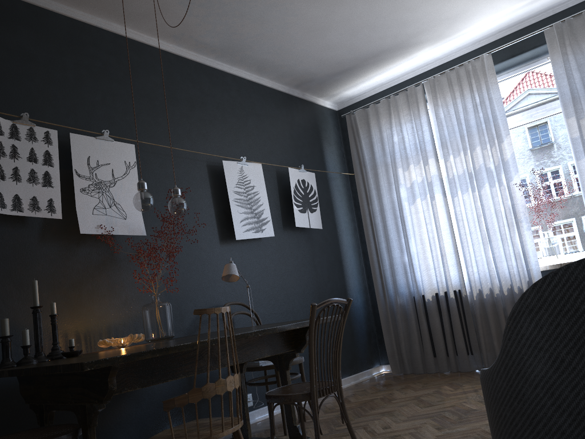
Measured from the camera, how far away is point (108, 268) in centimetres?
324

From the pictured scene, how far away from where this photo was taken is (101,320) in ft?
10.3

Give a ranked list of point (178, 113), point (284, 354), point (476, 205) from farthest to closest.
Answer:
point (476, 205)
point (178, 113)
point (284, 354)

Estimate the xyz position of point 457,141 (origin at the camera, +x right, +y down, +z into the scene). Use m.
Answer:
(1.54, -0.80, 4.72)

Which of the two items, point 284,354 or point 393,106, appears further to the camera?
point 393,106

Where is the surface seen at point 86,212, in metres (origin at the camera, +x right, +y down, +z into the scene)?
(-1.26, -0.09, 3.10)

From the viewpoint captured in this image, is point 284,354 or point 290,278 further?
point 290,278

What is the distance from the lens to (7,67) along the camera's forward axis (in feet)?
9.94

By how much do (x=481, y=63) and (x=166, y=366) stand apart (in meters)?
3.83

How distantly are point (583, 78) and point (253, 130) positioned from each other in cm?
275

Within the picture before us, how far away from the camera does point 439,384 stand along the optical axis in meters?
4.21

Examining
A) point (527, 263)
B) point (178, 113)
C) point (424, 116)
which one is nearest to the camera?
point (178, 113)

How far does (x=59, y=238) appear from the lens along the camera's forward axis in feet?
9.98

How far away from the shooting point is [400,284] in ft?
16.7

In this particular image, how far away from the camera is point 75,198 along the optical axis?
307 cm

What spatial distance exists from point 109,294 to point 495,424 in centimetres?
258

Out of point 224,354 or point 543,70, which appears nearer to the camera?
point 224,354

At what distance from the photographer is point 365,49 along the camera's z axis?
15.1 feet

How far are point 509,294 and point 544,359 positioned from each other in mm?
3623

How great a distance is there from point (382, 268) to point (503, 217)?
1317 mm

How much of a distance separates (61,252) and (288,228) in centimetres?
214

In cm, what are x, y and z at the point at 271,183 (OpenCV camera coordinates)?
(-19, -40, 466)

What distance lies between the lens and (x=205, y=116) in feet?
13.8
